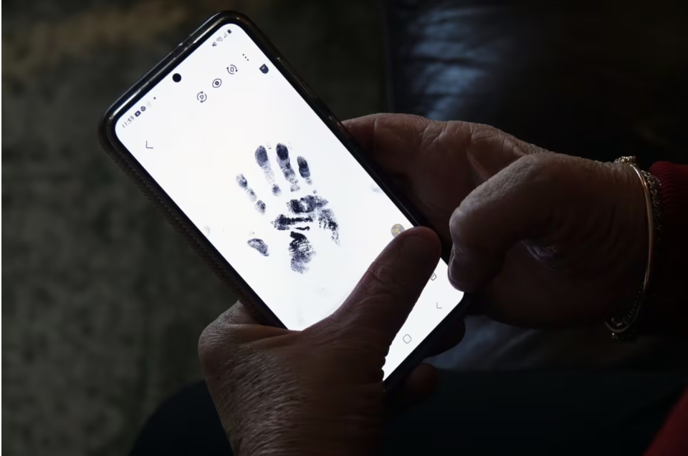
> width of the smartphone near 266,181? Round it. Say it as you would aloud.
Seven centimetres
> Need the bigger of the gold bracelet near 653,230 and the smartphone near 266,181.
The smartphone
> Estimate, in the real 3D scene, the distance from the smartphone near 266,181 to the gold bracelet near 653,230. Round it. Say it as you would aloud.
Fifteen centimetres
